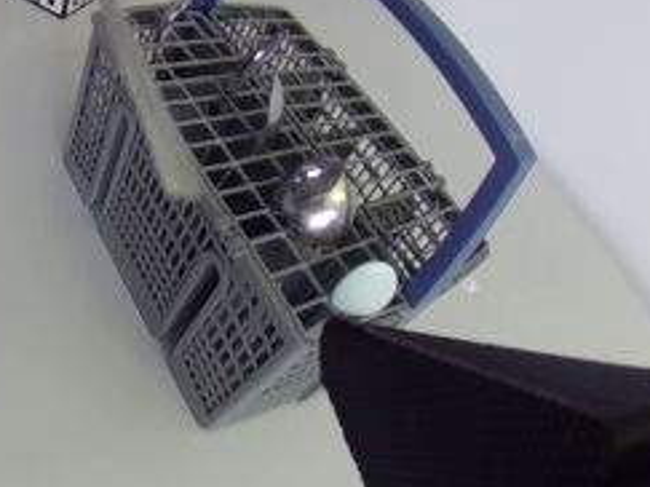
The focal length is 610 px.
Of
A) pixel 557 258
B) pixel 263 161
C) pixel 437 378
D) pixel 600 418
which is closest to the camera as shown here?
pixel 600 418

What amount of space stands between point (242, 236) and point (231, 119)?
0.075 m

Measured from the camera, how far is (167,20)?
1.013ft

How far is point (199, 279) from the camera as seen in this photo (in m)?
0.283

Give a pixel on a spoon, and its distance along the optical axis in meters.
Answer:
[316, 202], 0.256 meters

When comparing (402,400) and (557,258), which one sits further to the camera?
(557,258)

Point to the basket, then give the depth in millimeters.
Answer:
(204, 327), 293 millimeters

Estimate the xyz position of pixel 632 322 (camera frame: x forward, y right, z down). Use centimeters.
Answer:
(61.1, 34.7, 9.3)

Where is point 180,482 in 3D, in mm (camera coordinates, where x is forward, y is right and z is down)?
(297, -69, 127)

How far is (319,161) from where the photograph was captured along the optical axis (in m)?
0.262

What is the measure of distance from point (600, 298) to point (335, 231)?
0.454 metres

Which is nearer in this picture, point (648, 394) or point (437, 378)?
point (648, 394)

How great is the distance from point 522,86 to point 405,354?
2.260 feet

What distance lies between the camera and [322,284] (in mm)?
266

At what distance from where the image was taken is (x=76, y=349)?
309 millimetres

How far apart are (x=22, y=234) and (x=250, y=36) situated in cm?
18.5

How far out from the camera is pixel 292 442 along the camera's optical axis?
0.344m

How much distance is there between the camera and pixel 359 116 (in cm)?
35.0

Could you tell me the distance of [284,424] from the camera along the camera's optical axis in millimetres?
348
